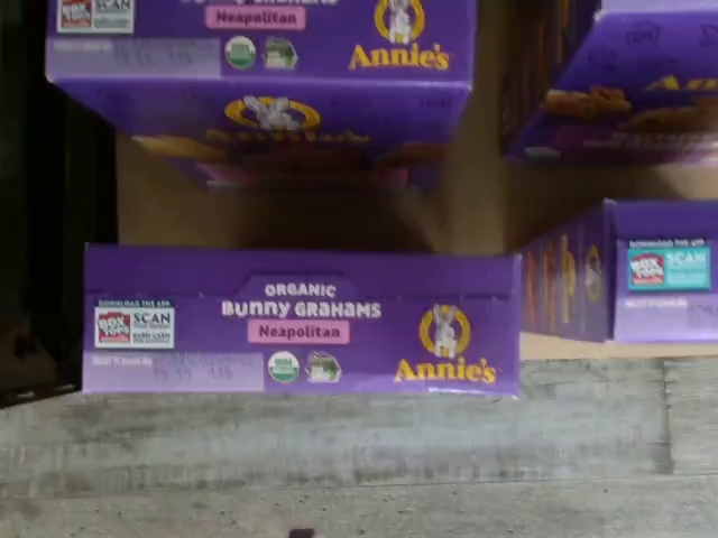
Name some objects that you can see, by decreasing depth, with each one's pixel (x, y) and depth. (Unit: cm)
- purple cracker box: [594, 81], 27.0 cm
- purple cracker box: [235, 93], 22.8 cm
- purple cracker box: [158, 319], 21.1 cm
- purple cracker box: [624, 271], 20.7 cm

